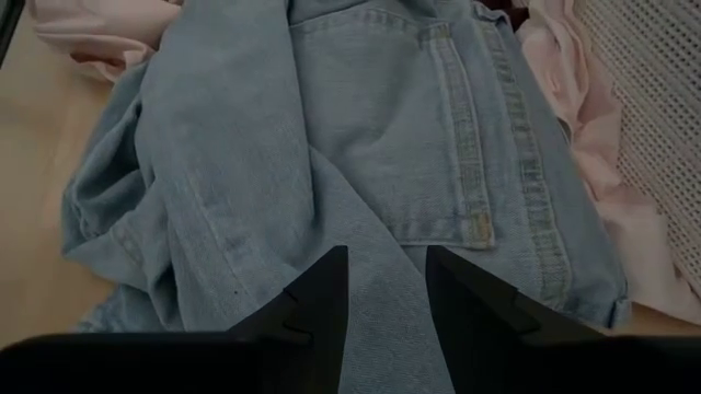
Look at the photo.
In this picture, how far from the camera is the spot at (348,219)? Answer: Close to 16.3 cm.
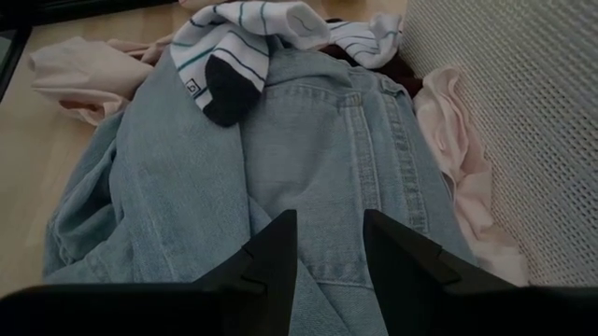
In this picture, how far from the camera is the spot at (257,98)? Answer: Close to 21.4 cm.
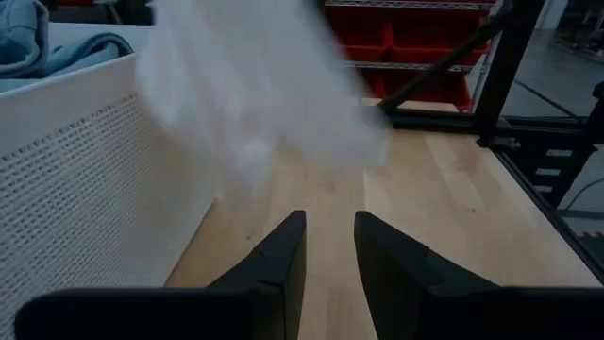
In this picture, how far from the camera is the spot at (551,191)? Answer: Close to 66.2 cm.
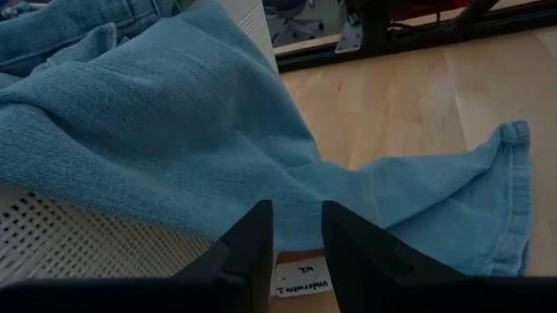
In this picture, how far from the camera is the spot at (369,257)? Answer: Close to 6.8 cm.
